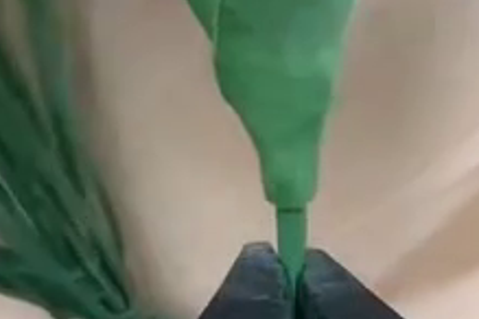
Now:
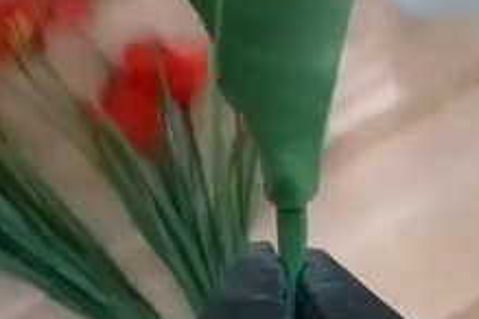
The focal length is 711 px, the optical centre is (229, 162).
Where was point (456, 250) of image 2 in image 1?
out of view
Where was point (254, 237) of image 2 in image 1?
out of view
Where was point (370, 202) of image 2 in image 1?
out of view
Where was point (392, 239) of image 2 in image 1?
out of view
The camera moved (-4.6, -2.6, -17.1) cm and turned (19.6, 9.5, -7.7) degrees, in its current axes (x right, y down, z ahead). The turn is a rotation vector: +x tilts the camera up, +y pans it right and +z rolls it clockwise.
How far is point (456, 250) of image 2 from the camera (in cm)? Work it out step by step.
Same point in image 1: out of view, so can't triangulate
Depth by eye ≈ 31.1 cm
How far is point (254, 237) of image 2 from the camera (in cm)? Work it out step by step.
Same point in image 1: out of view, so can't triangulate
Depth by eye ≈ 28.2 cm
